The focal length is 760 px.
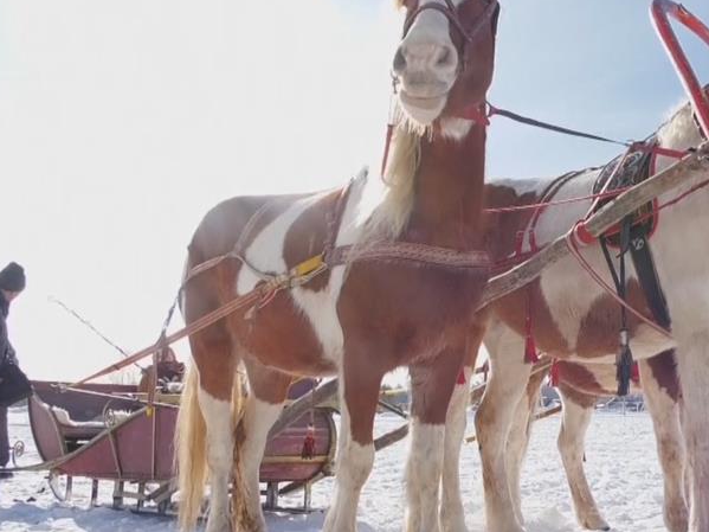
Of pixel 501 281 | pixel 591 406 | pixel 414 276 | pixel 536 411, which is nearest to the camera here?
pixel 414 276

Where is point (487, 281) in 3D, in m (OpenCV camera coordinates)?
(0.62, 0.07, 3.53)

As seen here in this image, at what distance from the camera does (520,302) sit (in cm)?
452

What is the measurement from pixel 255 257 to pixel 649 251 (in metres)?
2.22

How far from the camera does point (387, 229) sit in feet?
10.9

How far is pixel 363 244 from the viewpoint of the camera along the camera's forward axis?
336 centimetres

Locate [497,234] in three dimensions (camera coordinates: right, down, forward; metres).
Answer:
(0.93, -0.21, 4.89)

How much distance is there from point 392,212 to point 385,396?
3.17 m

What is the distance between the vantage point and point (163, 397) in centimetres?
720

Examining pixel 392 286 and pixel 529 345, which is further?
pixel 529 345

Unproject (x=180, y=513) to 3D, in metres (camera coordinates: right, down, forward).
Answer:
(-1.07, 1.54, 4.94)

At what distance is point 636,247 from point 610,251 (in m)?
0.25

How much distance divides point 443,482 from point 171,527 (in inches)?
96.0

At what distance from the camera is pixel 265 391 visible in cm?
489

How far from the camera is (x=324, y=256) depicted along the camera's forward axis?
3.60 m

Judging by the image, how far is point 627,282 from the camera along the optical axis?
3715mm

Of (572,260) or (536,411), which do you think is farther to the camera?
(536,411)

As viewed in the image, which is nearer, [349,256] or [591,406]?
[349,256]

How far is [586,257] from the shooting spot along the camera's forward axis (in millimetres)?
3978

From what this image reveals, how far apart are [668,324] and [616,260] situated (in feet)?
1.49

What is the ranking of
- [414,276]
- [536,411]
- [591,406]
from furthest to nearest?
[536,411] > [591,406] > [414,276]

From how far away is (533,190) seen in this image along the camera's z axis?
201 inches

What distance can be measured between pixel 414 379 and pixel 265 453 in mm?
2919
